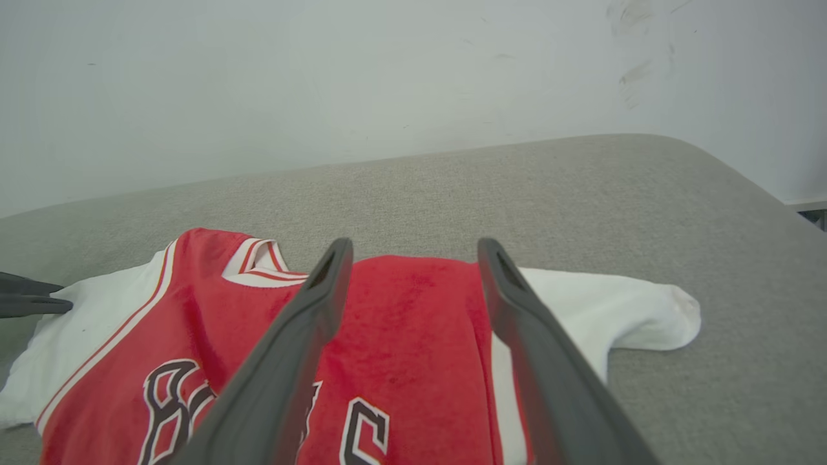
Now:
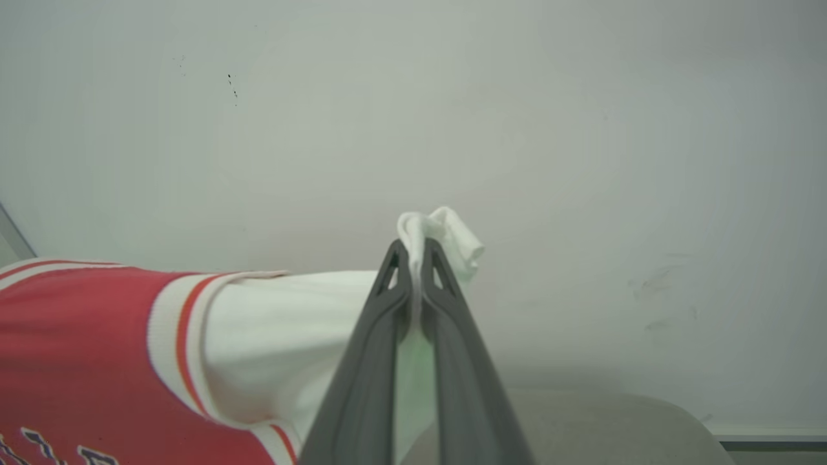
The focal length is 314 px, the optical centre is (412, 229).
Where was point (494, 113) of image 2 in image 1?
out of view
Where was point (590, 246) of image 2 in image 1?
out of view
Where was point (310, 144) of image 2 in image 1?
out of view
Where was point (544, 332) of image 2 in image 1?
[509, 100]
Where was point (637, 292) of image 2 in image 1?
[614, 29]
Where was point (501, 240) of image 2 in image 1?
out of view
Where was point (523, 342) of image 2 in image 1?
[484, 117]
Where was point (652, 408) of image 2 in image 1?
[632, 134]
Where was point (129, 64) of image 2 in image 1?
out of view
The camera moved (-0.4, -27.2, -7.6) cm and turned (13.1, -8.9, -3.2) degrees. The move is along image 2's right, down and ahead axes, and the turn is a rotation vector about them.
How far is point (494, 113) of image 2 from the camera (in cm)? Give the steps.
Same point in image 1: out of view, so can't triangulate
Estimated depth ≈ 43.9 cm
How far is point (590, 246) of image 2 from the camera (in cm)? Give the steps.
Same point in image 1: out of view, so can't triangulate
Estimated depth ≈ 49.2 cm
